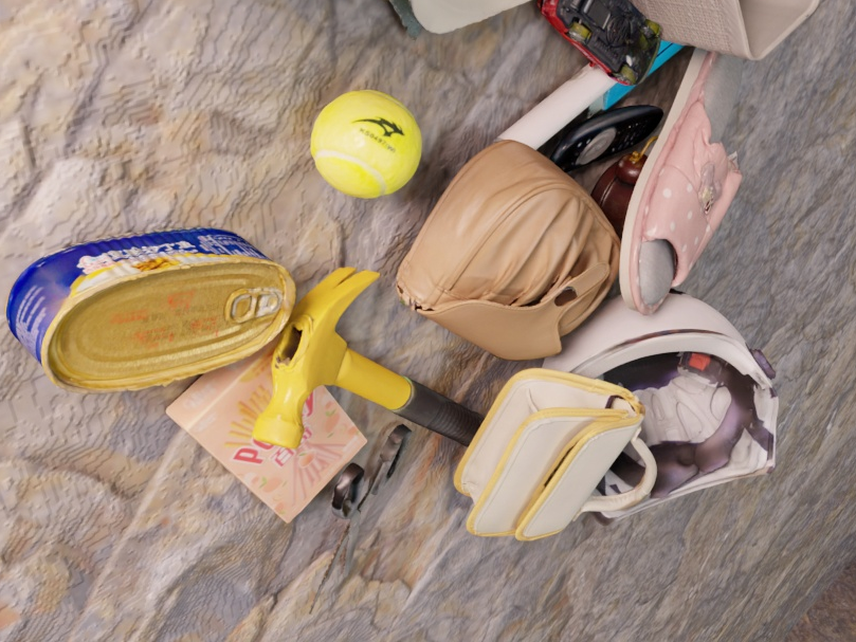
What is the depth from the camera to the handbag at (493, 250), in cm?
73.1
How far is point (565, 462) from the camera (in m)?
0.803
